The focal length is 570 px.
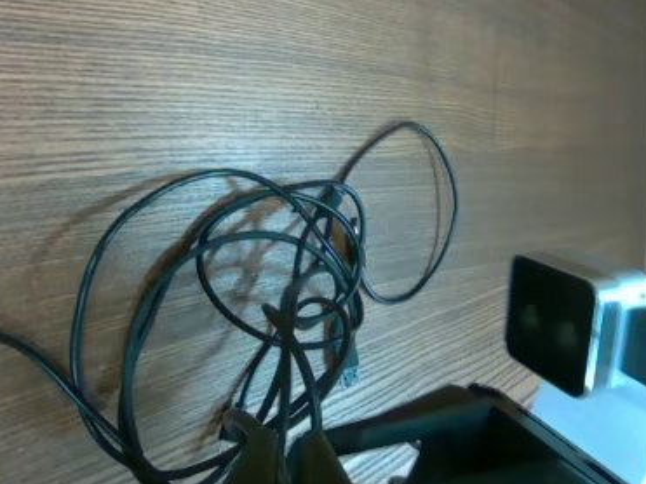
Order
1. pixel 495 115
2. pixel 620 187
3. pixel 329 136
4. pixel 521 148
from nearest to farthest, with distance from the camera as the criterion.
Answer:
pixel 329 136
pixel 495 115
pixel 521 148
pixel 620 187

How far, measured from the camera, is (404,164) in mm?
385

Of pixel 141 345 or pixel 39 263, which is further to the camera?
pixel 141 345

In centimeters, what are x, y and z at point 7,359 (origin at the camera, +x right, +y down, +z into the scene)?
(-11.9, 4.4, 20.5)

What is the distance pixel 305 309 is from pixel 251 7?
0.527 feet

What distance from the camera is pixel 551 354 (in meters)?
0.192

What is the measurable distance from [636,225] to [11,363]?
803 millimetres

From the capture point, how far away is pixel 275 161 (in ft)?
0.982

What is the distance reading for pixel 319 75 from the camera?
31.8cm

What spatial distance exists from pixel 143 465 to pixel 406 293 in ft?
0.701

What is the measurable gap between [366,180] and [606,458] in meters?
0.209

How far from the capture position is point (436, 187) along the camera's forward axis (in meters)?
0.414

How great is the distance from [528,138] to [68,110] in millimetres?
417

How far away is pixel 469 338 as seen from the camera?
1.539ft

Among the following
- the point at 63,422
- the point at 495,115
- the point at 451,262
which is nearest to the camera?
the point at 63,422

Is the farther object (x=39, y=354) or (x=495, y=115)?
(x=495, y=115)

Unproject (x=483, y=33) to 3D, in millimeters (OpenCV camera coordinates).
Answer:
(124, -162, 449)

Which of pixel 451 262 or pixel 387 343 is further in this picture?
pixel 451 262

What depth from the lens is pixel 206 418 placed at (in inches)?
10.85

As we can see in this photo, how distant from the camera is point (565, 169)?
1.939ft

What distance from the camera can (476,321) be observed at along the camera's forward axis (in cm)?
47.4

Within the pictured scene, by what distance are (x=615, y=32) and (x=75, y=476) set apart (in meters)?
0.712

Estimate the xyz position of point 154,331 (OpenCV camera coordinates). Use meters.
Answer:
(-0.077, 0.041, 0.251)
